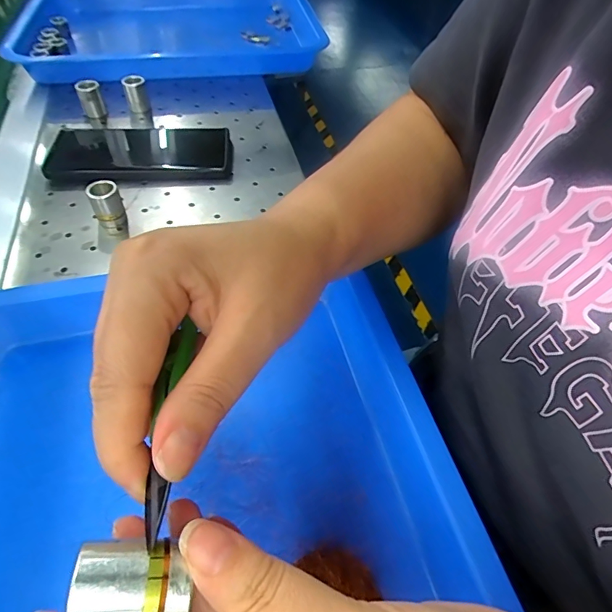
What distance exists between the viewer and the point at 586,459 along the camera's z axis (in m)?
0.163

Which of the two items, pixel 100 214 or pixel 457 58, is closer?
pixel 457 58

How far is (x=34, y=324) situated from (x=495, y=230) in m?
0.272

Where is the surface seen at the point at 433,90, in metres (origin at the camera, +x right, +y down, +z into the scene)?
(0.083, -0.142, 0.285)

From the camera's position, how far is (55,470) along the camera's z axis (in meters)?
0.260

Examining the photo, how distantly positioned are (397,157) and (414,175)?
1.5 cm

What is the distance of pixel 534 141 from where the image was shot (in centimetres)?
17.6

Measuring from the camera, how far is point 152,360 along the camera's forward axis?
0.136 meters

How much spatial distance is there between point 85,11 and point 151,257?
0.797 metres

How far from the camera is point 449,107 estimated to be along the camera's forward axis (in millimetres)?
274

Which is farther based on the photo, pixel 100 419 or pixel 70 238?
pixel 70 238

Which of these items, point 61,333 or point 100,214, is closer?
point 61,333

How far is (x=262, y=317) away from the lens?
5.69 inches

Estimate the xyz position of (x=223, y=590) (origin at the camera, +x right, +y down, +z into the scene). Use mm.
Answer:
(-21, 74, 113)

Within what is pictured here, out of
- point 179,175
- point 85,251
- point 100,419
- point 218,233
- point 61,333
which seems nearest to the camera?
point 100,419

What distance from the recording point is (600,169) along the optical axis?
0.158 m

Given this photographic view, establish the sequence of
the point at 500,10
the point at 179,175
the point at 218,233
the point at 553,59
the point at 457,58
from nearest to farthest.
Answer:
the point at 218,233
the point at 553,59
the point at 500,10
the point at 457,58
the point at 179,175

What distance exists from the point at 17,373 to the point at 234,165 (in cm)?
25.3

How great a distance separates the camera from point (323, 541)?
20.6 centimetres

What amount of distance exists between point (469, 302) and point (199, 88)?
0.452 m

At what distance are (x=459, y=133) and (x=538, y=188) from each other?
0.119m

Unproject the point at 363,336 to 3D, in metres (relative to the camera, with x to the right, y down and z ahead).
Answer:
(0.035, 0.018, 0.263)

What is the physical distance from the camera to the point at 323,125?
1899 mm
